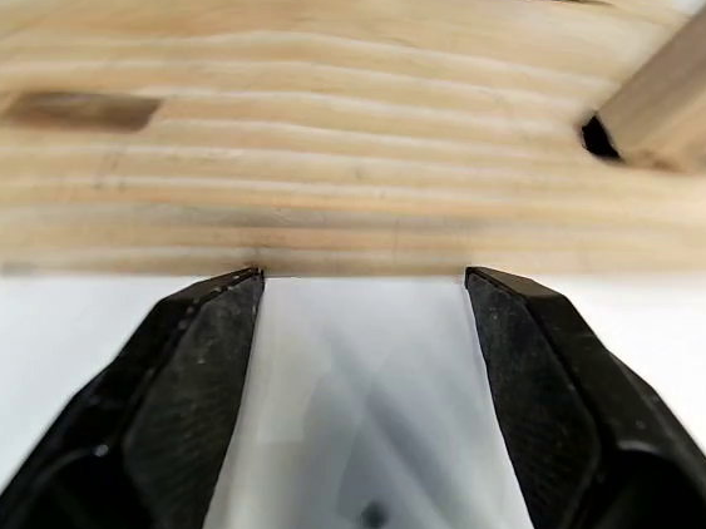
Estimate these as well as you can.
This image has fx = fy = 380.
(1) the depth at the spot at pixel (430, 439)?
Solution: around 8.6 centimeters
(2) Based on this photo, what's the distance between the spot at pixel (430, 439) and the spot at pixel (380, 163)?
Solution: around 7.0 centimeters
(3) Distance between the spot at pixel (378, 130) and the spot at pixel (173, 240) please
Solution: around 6.3 centimeters
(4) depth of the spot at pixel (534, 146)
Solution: around 11.0 centimeters
